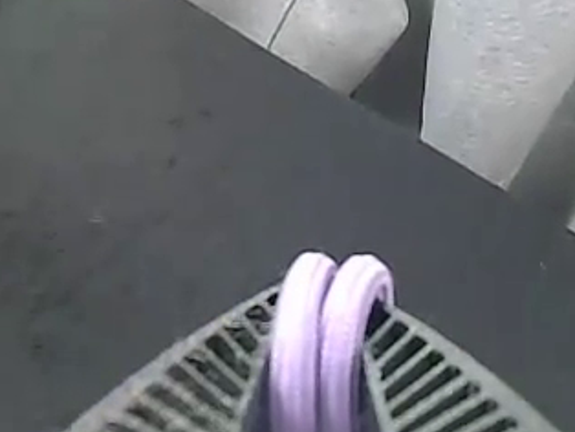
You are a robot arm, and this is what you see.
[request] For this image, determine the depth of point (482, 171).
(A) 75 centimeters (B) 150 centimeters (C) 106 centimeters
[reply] (A) 75 centimeters
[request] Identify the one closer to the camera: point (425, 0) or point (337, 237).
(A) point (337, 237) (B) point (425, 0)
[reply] (A) point (337, 237)
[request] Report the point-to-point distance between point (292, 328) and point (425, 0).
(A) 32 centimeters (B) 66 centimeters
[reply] (B) 66 centimeters
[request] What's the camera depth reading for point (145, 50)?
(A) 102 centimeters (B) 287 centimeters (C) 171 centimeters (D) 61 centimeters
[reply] (D) 61 centimeters
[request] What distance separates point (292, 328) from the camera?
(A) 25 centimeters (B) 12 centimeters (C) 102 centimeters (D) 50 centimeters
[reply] (B) 12 centimeters
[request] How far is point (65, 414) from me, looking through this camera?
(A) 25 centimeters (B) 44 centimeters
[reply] (B) 44 centimeters
